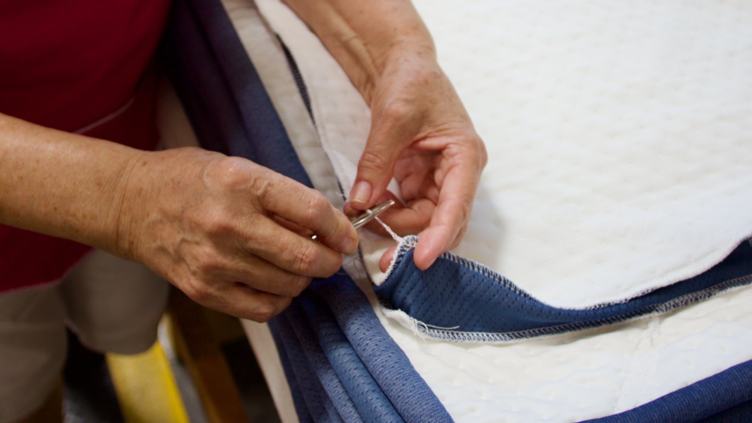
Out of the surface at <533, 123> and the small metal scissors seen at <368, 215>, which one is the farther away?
The surface at <533, 123>.

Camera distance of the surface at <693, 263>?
Around 35 cm.

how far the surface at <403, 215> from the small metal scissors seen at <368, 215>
Around 3 cm.

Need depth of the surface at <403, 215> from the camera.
Around 35 cm.

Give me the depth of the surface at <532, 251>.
Around 35 cm.

